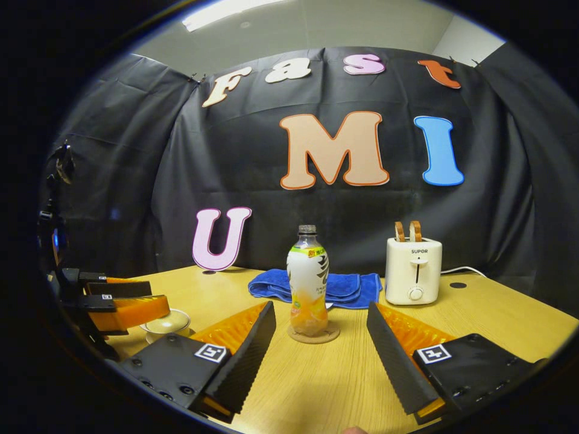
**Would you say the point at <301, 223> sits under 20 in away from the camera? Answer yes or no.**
no

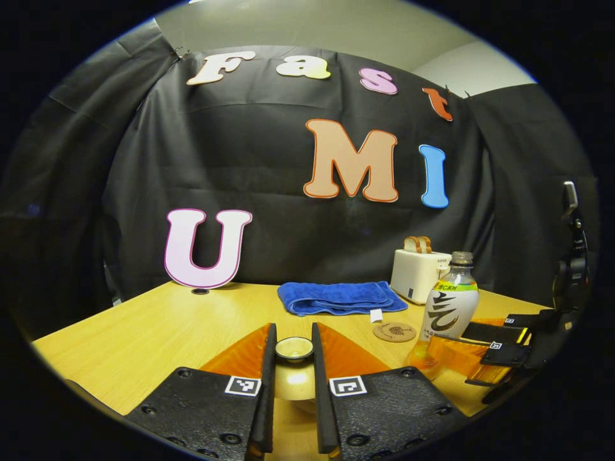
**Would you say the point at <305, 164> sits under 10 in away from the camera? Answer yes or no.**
no

